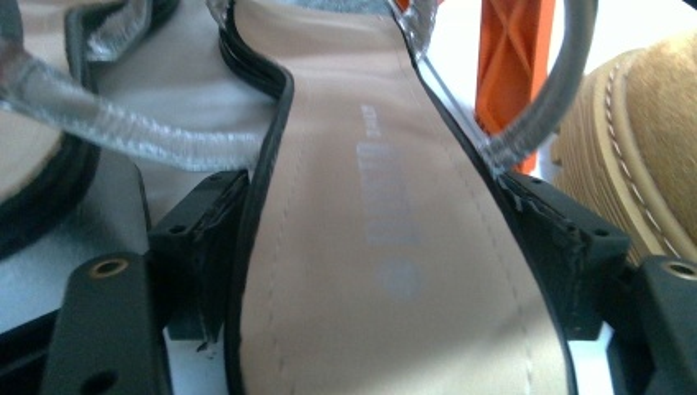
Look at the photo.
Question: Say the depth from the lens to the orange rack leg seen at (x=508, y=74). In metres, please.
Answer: 0.138 meters

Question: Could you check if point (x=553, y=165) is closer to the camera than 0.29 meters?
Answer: yes

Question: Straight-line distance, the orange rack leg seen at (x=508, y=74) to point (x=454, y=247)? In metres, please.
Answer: 0.098 meters

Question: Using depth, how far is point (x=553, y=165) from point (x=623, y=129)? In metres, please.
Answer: 0.030 meters

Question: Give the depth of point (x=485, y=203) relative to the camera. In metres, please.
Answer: 0.078 meters

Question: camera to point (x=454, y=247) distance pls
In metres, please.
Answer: 0.070 meters

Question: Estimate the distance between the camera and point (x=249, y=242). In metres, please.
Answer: 0.068 meters

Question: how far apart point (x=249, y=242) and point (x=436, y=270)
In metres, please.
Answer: 0.036 meters

